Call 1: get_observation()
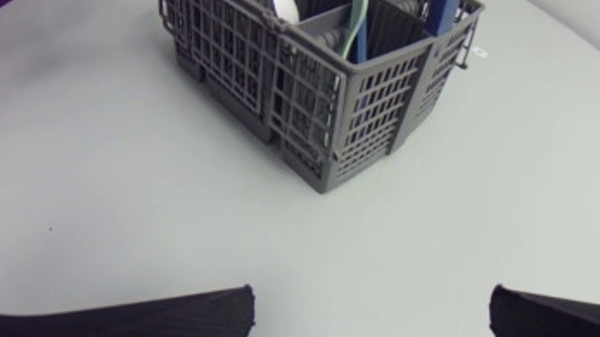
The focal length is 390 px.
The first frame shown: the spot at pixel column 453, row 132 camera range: 13.1 in
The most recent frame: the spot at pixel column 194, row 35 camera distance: 11.5 in
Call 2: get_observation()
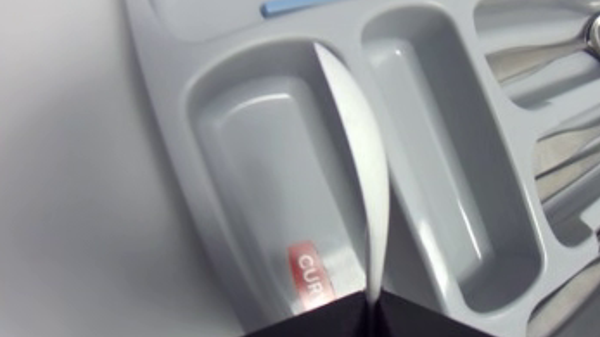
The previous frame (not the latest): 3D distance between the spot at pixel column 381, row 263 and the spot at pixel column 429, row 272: 1.4 in
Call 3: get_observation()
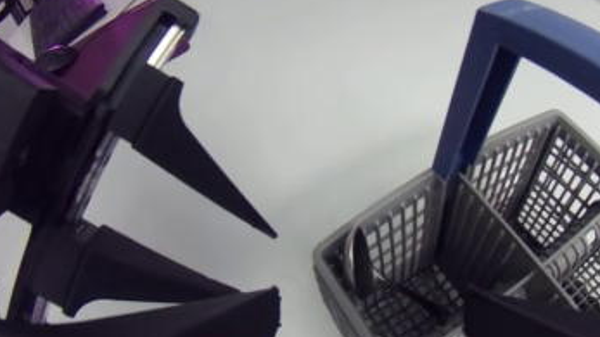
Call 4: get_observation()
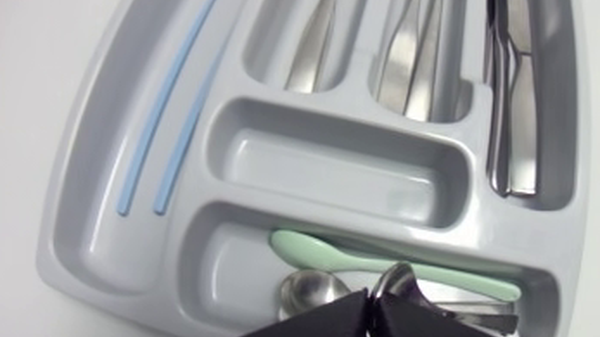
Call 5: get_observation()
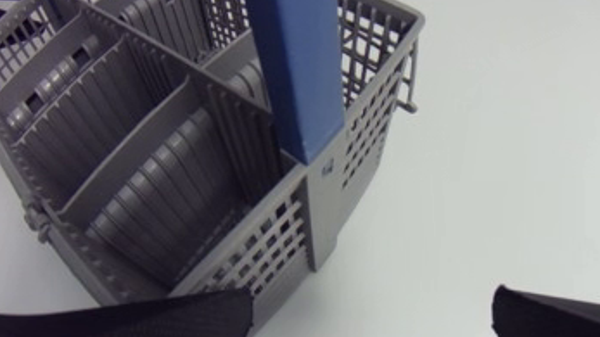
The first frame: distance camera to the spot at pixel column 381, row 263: 9.9 in
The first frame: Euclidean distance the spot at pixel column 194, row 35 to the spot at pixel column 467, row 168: 9.8 in
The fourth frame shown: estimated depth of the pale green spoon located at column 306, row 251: 7.7 in
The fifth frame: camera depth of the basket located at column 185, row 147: 6.9 in
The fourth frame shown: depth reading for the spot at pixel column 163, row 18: 9.7 in
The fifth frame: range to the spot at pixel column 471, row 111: 10.5 in
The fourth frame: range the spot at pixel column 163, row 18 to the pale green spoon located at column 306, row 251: 7.2 in
